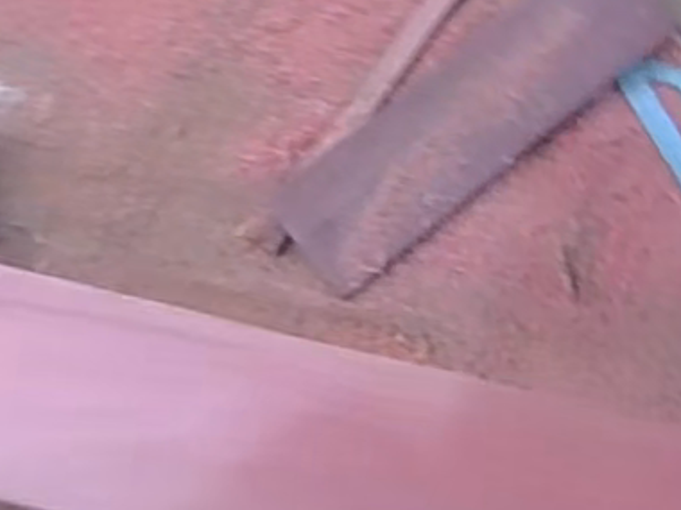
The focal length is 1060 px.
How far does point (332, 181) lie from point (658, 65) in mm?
277

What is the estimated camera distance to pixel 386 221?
789 millimetres

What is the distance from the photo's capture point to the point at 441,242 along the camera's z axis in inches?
31.57

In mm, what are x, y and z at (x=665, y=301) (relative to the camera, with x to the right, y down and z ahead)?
(243, 35, 774)

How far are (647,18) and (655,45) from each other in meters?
0.023

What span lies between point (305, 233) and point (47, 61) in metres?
0.261

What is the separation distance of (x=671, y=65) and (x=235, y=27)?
1.156 ft

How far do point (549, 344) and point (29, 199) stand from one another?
0.403 metres

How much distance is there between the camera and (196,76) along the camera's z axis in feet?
2.801

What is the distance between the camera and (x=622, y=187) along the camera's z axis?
80.7 centimetres

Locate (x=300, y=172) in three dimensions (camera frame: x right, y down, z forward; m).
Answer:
(-0.029, -0.063, 0.813)

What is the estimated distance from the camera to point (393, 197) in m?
0.789

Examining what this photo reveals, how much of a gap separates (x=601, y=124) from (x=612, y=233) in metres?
0.093

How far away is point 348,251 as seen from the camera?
31.07 inches

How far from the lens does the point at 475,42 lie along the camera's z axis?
815 mm

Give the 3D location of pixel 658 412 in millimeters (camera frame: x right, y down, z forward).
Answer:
(228, 114, 749)

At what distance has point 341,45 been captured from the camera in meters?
0.863

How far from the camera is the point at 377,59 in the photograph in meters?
0.855
